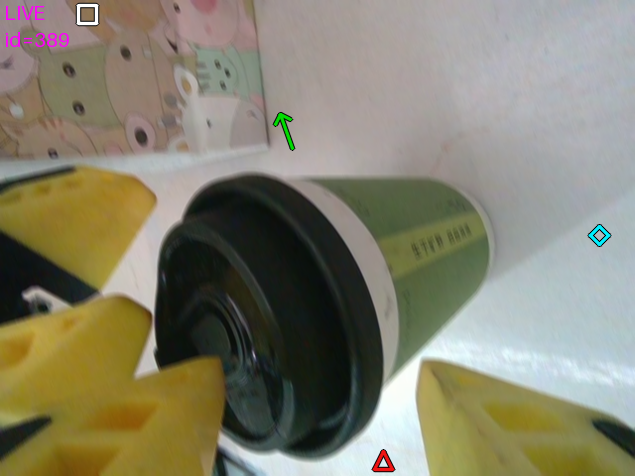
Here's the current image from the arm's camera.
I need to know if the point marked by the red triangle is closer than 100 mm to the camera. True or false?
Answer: False
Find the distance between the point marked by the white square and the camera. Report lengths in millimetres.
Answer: 190 mm
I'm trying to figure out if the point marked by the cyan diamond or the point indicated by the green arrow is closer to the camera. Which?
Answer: The point marked by the cyan diamond
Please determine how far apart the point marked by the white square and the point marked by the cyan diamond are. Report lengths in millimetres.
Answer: 250 mm
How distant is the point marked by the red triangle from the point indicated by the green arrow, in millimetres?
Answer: 243 mm
